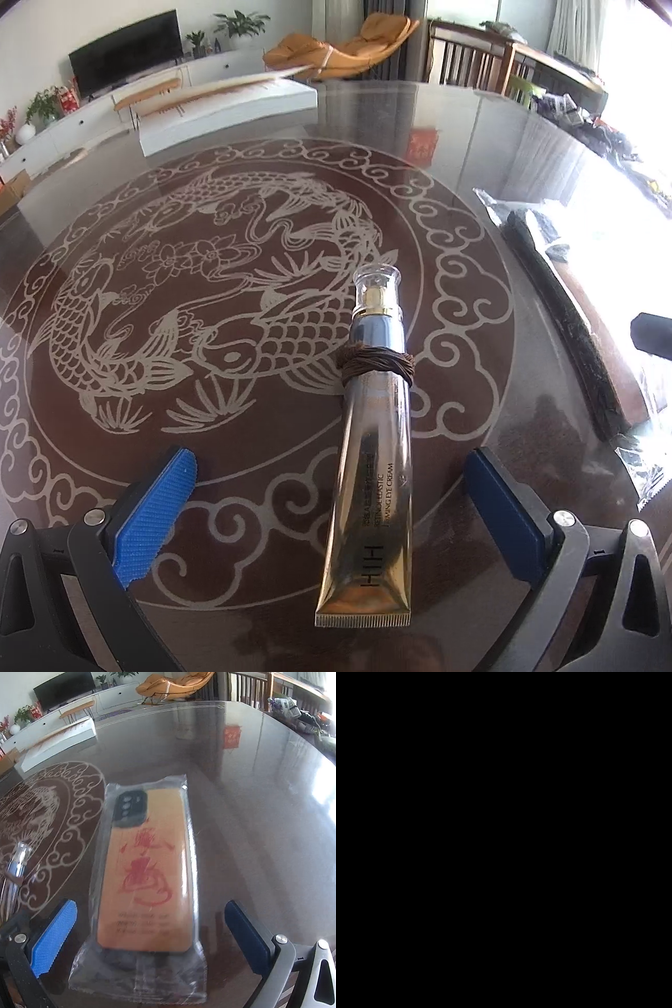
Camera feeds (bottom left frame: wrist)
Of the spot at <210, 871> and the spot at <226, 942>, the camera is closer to the spot at <226, 942>.
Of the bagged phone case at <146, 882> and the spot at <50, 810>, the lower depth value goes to the bagged phone case at <146, 882>.
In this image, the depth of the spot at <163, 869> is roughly 10.6 cm.
